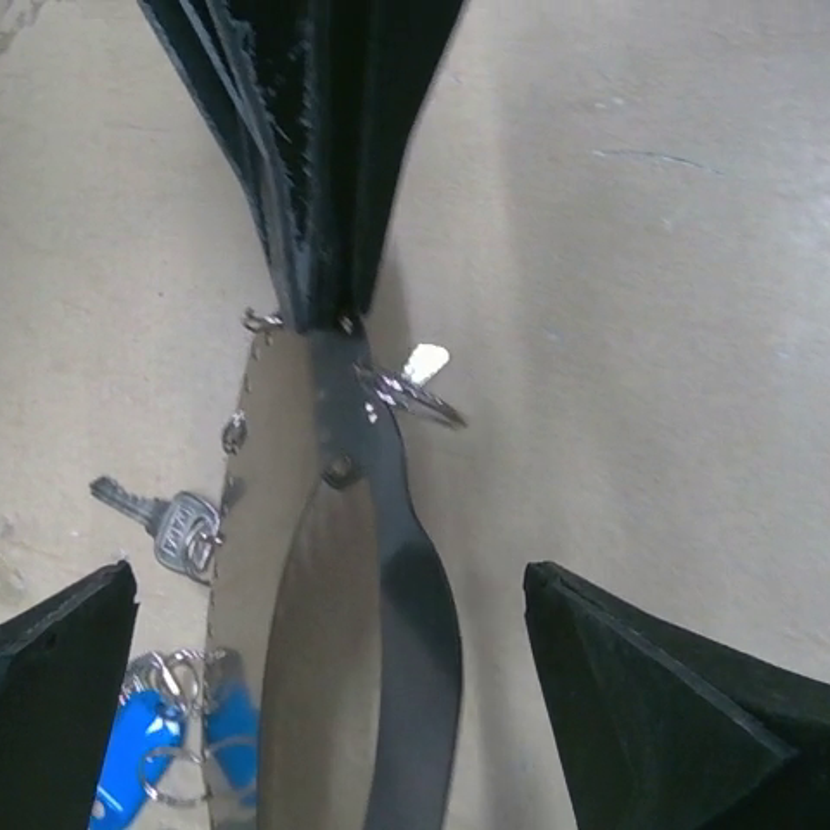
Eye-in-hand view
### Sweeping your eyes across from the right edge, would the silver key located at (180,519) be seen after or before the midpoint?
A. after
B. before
A. after

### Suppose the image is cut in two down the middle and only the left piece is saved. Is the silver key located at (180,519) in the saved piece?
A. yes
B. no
A. yes

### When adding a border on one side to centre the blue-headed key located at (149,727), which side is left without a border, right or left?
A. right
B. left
A. right

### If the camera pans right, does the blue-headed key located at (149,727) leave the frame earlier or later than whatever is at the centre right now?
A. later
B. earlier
B. earlier

